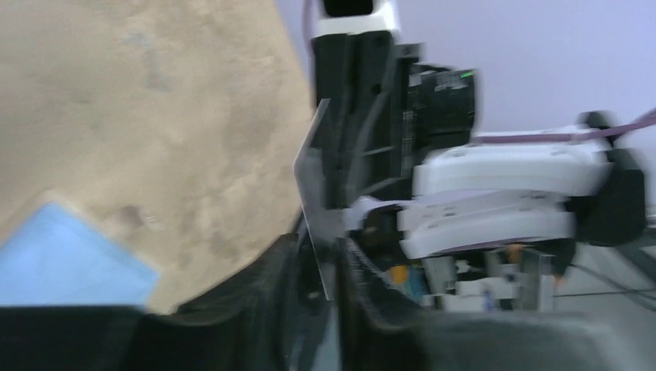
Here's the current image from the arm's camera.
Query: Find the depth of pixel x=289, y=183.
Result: 0.514 metres
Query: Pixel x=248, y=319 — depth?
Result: 0.069 metres
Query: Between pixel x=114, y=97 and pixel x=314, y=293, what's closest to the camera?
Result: pixel x=114, y=97
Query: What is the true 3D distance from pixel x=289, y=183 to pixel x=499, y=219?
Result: 0.296 metres
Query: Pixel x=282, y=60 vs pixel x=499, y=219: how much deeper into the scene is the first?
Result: 0.160 metres
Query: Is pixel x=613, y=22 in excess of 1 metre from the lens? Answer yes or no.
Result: no
